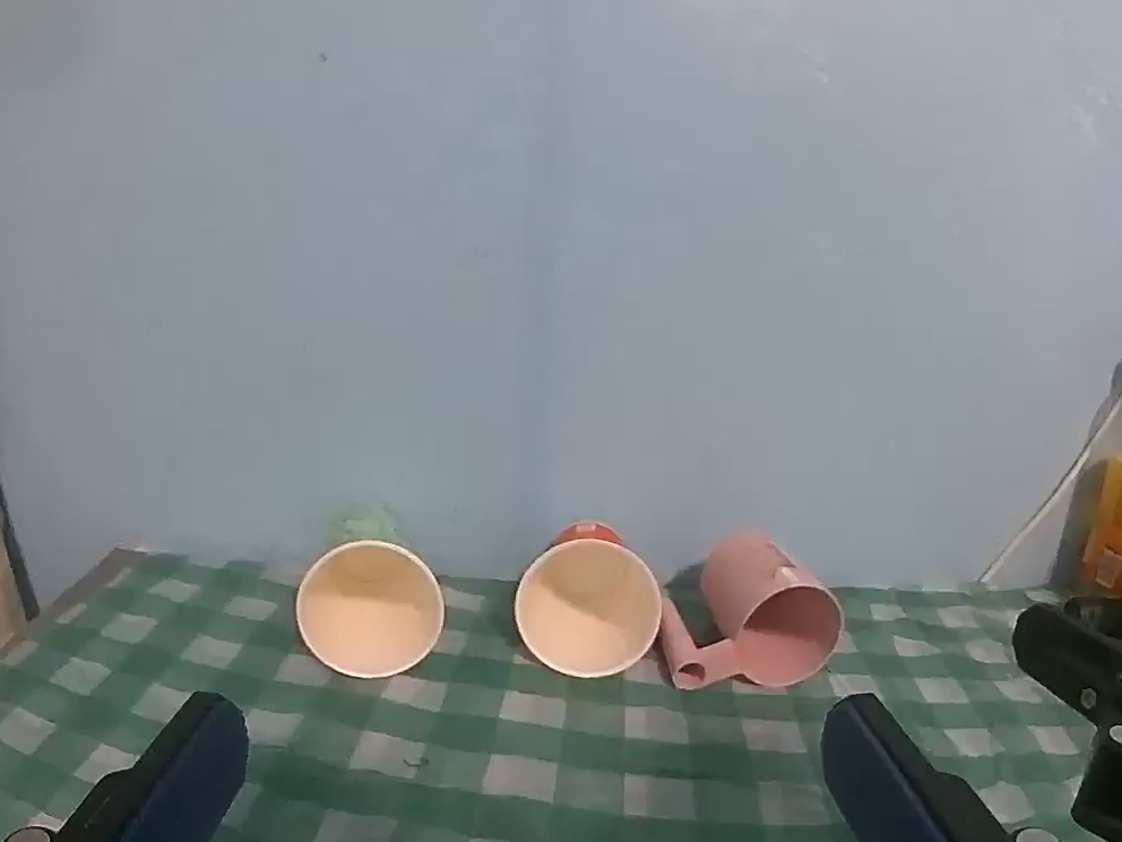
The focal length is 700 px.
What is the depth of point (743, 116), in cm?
42.5
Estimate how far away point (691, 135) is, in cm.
43.1
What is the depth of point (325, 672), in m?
0.400
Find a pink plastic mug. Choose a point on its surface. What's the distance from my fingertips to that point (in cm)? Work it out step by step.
Where the fingertips would meet: pixel (531, 674), depth ~ 13.1 cm
Pink plastic mug: pixel (795, 637), depth ~ 43.6 cm
Forward = object depth - fingertip depth = 43.6 - 13.1 = 30.5 cm
Right of the fingertips ~ 17.6 cm
Down from the fingertips ~ 6.2 cm
Total distance = sqrt(forward**2 + right**2 + down**2) = sqrt(30.5**2 + 17.6**2 + 6.2**2) = 35.8 cm
